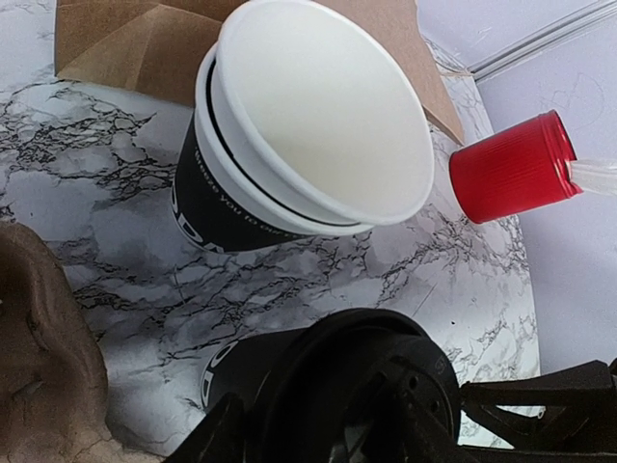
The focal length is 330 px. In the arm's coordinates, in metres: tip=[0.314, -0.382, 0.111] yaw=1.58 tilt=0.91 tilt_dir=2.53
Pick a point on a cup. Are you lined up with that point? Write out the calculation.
Cup: at (254, 164)
Where the gripper would land if lowered straight down: (317, 407)
Offset right in the picture ≈ -0.028 m
Offset up in the picture ≈ 0.067 m
Picture right, in the arm's axes = (cos(yaw), sin(yaw)) = (cos(1.58), sin(1.58)) = (-0.009, 1.000)
Picture up, in the arm's axes = (-sin(yaw), cos(yaw)) = (-1.000, -0.009)
Move = offset right × picture right + offset up × picture up = -0.028 × (-0.009, 1.000) + 0.067 × (-1.000, -0.009) = (-0.067, -0.029) m
Goal = tip + move = (0.314, -0.382) + (-0.067, -0.029) = (0.247, -0.411) m
Length of the move = √((-0.067)² + (-0.029)²) = 0.073 m
Lined up (within 0.02 m)? 0.073 ≥ 0.02, so no
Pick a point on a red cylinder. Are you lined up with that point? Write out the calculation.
Red cylinder: at (515, 171)
Where the gripper would land if lowered straight down: (317, 407)
Offset right in the picture ≈ 0.296 m
Offset up in the picture ≈ 0.179 m
Picture right, in the arm's axes = (cos(yaw), sin(yaw)) = (cos(1.58), sin(1.58)) = (-0.009, 1.000)
Picture up, in the arm's axes = (-sin(yaw), cos(yaw)) = (-1.000, -0.009)
Move = offset right × picture right + offset up × picture up = 0.296 × (-0.009, 1.000) + 0.179 × (-1.000, -0.009) = (-0.182, 0.294) m
Goal = tip + move = (0.314, -0.382) + (-0.182, 0.294) = (0.132, -0.088) m
Length of the move = √((-0.182)² + 0.294²) = 0.346 m
Lined up (within 0.02 m)? 0.346 ≥ 0.02, so no
